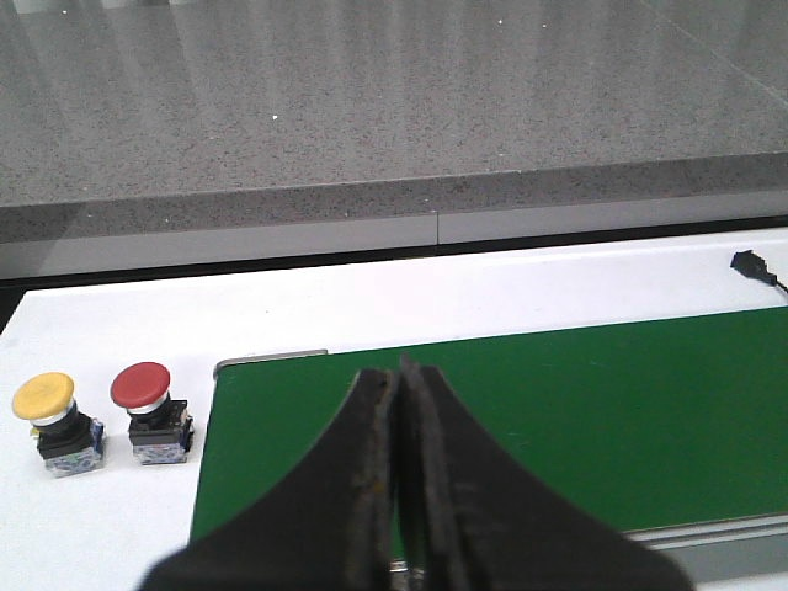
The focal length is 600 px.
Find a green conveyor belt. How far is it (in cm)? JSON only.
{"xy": [653, 421], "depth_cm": 37.1}
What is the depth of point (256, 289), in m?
0.594
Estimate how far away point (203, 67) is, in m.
0.803
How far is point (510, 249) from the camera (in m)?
0.632
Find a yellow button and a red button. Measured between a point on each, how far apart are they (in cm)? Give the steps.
Yellow button: pixel (44, 397), depth ≈ 40.3 cm
Red button: pixel (140, 384), depth ≈ 40.9 cm
Offset in the image plane ≈ 6.1 cm
Depth offset = 40.9 - 40.3 = 0.6 cm
Distance = √(offset in the image plane² + depth offset²) = √(6.1² + 0.6²) = 6.1 cm
